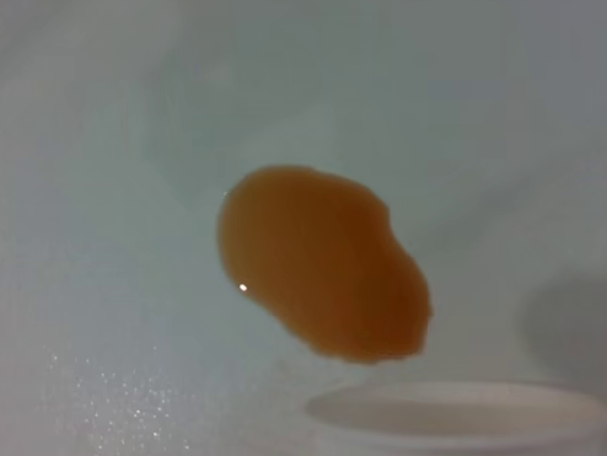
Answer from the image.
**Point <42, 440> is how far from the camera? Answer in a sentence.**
I'd estimate 23.7 cm.

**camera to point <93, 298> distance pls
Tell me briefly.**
Roughly 24.5 cm from the viewpoint.

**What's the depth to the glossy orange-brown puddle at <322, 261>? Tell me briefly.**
24.4 cm from the camera.

